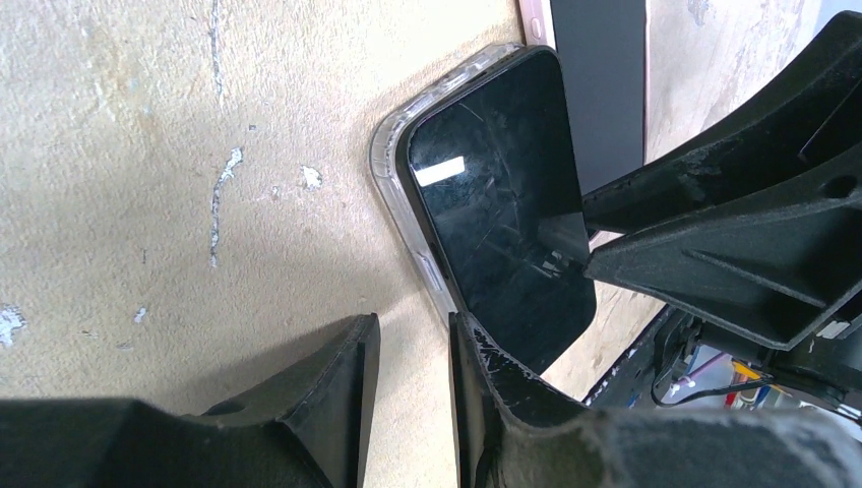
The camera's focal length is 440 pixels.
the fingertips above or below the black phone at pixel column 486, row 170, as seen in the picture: below
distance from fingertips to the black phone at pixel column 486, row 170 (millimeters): 56
